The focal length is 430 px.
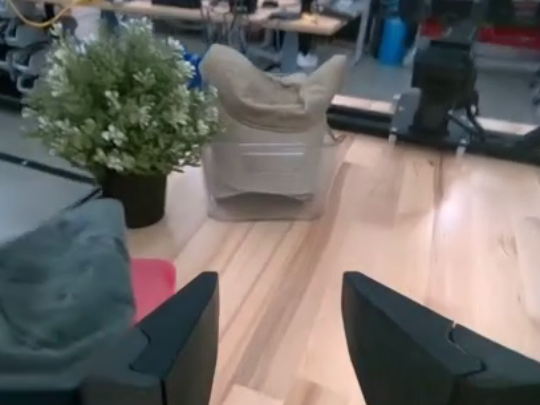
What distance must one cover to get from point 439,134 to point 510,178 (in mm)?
129

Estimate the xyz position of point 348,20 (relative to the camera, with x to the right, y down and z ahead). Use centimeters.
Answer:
(39.3, -92.4, 224.6)

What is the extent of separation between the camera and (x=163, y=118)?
406 mm

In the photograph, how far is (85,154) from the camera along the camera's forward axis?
39.6 cm

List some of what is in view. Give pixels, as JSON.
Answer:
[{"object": "clear container", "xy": [260, 175]}]

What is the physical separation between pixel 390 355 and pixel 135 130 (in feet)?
1.204

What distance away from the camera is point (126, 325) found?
0.248 m

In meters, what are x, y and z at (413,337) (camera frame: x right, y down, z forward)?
(0.023, 0.022, 0.070)

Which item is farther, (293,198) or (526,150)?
(526,150)

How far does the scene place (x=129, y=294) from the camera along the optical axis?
0.260m

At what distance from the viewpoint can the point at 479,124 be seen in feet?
2.563

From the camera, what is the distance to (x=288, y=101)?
53.1 cm

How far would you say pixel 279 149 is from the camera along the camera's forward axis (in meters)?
0.471

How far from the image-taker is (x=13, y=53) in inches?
101.68

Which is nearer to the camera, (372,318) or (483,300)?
(372,318)

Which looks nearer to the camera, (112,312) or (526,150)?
(112,312)

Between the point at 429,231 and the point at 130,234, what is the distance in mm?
360

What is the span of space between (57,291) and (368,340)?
22.2 cm
